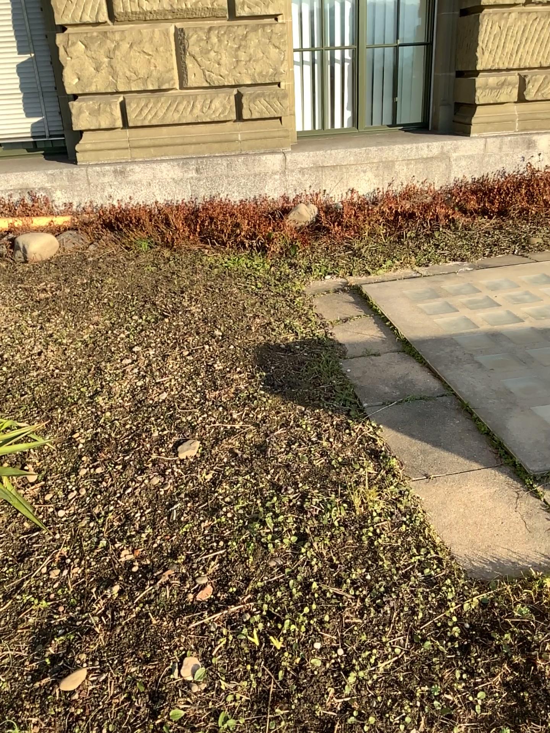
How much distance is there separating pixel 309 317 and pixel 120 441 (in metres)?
1.54

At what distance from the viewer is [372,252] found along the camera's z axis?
184 inches

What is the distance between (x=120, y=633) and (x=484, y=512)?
3.84 ft

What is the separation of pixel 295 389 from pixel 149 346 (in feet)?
2.98

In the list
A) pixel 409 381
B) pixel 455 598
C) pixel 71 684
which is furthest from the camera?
pixel 409 381

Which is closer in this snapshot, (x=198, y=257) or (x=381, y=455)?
(x=381, y=455)

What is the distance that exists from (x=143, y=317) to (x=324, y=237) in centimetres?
186

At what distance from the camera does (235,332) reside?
338 centimetres

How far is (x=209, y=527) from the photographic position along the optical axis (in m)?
1.92

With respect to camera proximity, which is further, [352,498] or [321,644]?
[352,498]

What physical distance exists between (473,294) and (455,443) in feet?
5.44

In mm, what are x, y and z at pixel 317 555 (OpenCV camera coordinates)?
(131, 582, 1801)

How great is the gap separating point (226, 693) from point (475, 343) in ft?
7.07

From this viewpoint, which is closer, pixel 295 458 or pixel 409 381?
pixel 295 458

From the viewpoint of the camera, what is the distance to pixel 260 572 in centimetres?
174

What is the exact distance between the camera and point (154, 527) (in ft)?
6.35

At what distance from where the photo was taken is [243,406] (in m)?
2.63

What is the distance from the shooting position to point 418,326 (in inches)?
131

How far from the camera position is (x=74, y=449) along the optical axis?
237 centimetres

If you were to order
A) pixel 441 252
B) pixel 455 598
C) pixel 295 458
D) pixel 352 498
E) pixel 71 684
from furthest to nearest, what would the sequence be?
pixel 441 252, pixel 295 458, pixel 352 498, pixel 455 598, pixel 71 684

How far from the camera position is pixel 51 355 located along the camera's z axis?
317 centimetres

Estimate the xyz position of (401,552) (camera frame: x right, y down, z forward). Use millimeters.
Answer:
(380, 580, 1820)

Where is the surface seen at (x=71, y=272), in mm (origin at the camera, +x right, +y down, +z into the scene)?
(-1463, -626, 4410)
